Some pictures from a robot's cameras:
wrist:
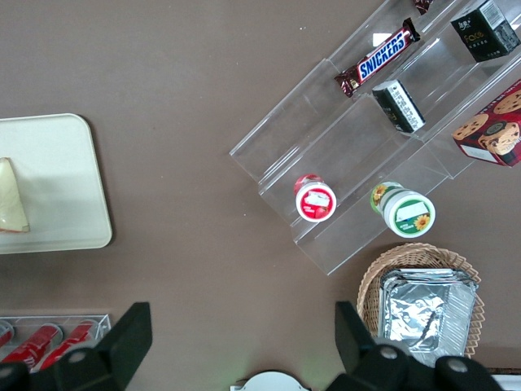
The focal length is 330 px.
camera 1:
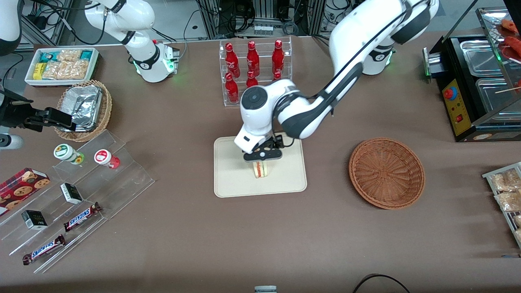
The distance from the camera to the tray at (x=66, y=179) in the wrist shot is 24.1 inches.
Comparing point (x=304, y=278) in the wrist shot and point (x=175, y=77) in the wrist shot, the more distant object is point (x=304, y=278) in the wrist shot.
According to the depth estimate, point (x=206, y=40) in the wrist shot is 21.2 inches from the camera.
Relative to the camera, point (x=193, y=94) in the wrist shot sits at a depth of 22.2 inches.
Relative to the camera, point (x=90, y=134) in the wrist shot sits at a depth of 23.0 inches.
